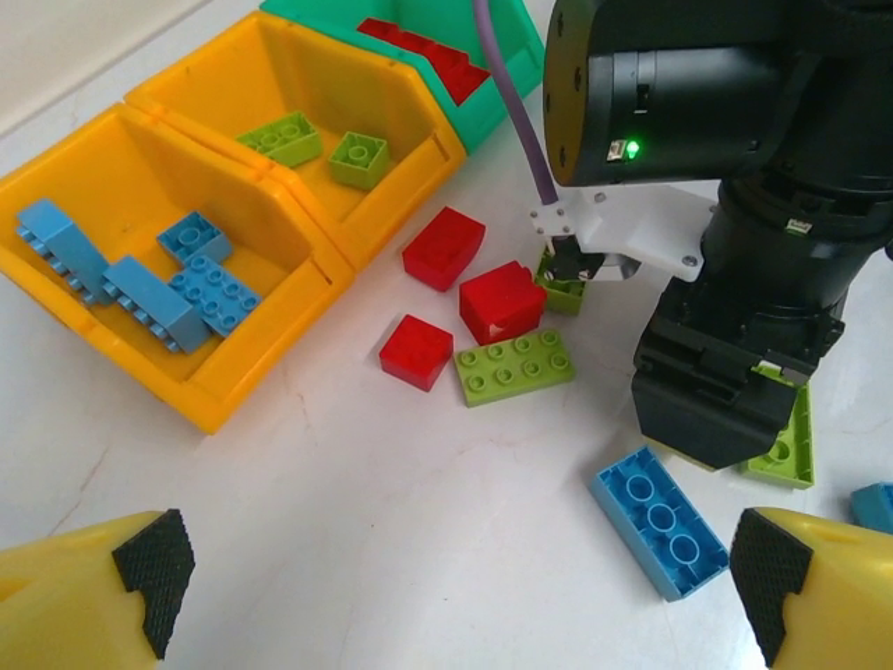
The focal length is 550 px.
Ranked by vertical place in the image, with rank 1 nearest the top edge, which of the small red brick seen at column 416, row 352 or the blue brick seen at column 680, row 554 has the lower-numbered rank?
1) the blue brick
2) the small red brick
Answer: 2
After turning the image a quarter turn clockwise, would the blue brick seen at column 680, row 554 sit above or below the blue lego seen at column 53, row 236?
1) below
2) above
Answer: 1
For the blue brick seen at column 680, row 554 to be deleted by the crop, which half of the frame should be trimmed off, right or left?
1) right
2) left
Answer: 1
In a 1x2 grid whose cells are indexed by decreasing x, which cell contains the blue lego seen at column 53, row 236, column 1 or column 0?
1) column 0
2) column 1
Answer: 2
